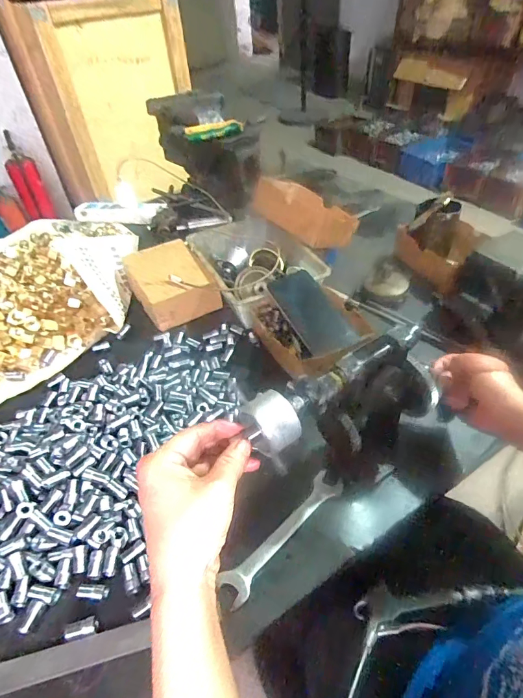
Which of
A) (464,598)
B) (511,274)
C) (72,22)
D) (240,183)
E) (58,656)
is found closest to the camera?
(58,656)

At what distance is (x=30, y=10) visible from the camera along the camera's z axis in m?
1.635

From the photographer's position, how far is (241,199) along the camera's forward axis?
3.220 feet

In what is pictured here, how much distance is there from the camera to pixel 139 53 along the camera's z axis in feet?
6.171

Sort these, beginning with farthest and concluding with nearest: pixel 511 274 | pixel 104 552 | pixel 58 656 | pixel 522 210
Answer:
pixel 522 210, pixel 511 274, pixel 104 552, pixel 58 656

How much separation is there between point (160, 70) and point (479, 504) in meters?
2.131

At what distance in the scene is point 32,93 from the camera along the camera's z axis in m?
1.986

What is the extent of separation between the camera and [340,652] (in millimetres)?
436

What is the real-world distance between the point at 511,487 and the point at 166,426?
95.8cm

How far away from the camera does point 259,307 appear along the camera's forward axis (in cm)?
64.3

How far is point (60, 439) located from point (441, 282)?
639mm

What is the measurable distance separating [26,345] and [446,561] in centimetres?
69.0

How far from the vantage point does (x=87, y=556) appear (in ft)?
1.309

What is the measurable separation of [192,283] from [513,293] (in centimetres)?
48.6

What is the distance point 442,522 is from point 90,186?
215.2cm

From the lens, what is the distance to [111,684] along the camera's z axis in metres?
0.322

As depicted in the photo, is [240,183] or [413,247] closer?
[413,247]

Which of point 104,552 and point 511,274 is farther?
point 511,274

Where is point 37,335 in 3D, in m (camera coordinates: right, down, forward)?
(-0.360, -0.019, 0.674)

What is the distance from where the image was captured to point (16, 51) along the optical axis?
1898 mm

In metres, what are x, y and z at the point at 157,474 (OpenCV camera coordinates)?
(-0.069, 0.084, 0.263)

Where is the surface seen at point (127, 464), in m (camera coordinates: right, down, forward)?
(-0.154, 0.134, 0.461)

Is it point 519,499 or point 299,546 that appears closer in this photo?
point 299,546
